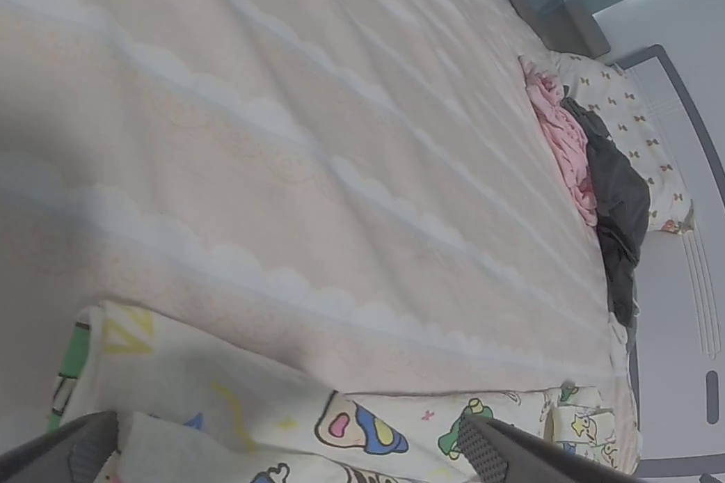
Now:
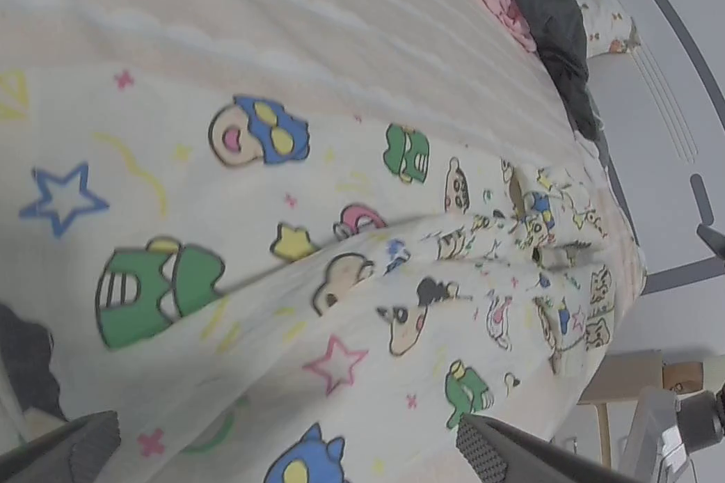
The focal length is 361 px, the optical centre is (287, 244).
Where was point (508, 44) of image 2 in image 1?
[574, 223]
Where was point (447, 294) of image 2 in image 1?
out of view
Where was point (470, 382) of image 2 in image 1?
out of view
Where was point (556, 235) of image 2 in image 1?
hidden
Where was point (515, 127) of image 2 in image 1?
[563, 336]
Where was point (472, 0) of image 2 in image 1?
[552, 172]
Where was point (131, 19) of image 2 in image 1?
[228, 262]
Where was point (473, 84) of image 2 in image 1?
[538, 294]
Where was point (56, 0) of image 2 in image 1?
[139, 218]
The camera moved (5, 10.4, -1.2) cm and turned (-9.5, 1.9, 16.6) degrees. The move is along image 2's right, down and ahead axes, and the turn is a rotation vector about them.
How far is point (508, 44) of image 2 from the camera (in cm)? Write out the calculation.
In image 1: (574, 223)
Lens distortion: too large to triangulate
Estimated depth: about 58.6 cm
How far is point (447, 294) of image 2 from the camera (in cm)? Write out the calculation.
In image 1: out of view, so can't triangulate
Estimated depth: about 18.5 cm
